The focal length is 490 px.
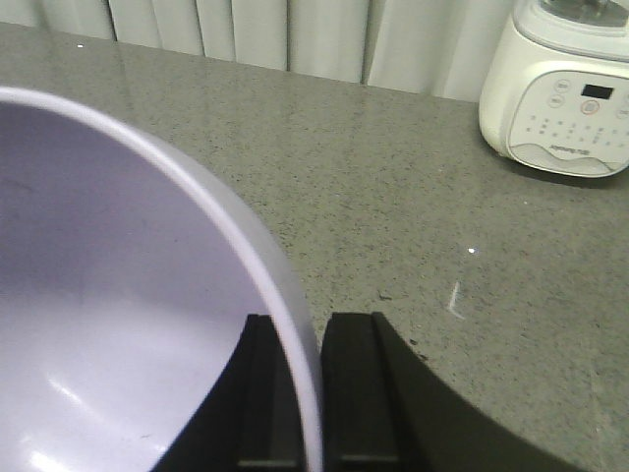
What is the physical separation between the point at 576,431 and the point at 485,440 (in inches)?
15.64

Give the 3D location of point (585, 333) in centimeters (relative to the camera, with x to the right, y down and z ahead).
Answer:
(25.4, 10.7, 46.3)

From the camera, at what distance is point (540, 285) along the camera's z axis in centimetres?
50.5

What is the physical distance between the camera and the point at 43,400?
0.510ft

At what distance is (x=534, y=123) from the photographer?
586mm

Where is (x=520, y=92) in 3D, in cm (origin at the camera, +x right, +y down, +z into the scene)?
(24.1, -15.0, 57.5)

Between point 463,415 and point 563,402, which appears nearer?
point 463,415

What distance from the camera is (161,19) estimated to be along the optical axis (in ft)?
2.778

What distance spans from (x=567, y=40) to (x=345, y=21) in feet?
1.102

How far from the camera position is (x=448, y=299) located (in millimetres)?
486

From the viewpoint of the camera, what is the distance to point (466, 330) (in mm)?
460

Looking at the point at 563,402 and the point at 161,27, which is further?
the point at 161,27

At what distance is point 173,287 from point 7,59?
2.913ft

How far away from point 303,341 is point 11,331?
115 millimetres

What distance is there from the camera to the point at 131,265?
0.150m

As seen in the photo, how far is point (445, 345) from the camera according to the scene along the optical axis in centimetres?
44.7

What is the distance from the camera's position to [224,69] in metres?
0.837

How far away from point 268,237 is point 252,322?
0.79 inches

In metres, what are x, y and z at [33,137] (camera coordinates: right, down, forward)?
(-0.067, -0.020, 0.116)

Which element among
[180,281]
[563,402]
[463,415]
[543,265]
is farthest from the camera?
[543,265]

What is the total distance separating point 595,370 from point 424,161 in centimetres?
32.4

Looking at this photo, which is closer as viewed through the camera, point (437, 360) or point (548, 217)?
point (437, 360)

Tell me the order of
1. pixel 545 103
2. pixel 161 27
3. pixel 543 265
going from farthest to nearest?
pixel 161 27
pixel 545 103
pixel 543 265
